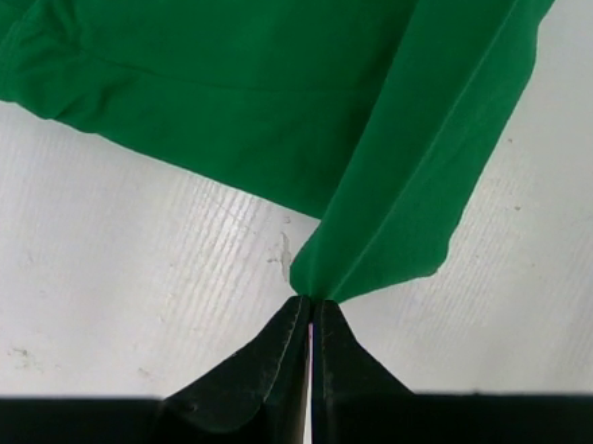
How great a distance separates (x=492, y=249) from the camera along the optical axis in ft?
1.00

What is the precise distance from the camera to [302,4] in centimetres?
28.6

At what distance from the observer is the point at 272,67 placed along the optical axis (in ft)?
0.96

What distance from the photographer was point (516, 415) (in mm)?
32

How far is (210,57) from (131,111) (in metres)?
0.05

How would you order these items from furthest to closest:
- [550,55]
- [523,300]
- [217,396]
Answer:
[523,300], [550,55], [217,396]

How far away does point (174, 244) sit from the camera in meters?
0.31

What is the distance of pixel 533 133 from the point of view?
0.29m

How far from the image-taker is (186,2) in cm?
28.8

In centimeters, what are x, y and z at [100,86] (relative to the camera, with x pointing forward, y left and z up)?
(29.4, 10.5, 7.3)

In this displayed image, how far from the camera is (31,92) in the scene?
0.29m

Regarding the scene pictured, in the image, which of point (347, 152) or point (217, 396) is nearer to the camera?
point (217, 396)

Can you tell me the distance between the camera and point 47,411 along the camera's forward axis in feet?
0.11

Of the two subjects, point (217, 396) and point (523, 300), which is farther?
point (523, 300)

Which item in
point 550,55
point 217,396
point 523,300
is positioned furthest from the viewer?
point 523,300

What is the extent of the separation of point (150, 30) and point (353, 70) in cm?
11.1

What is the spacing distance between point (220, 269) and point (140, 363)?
7.8 centimetres

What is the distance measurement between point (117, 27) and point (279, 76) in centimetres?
8.9

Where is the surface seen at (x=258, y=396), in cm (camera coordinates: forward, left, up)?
(7.9, 0.6, -2.6)

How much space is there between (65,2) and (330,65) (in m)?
0.14

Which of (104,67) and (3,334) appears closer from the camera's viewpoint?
(104,67)

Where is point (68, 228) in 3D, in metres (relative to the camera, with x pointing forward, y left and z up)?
(0.312, 0.131, -0.004)

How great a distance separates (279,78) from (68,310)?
18.4cm
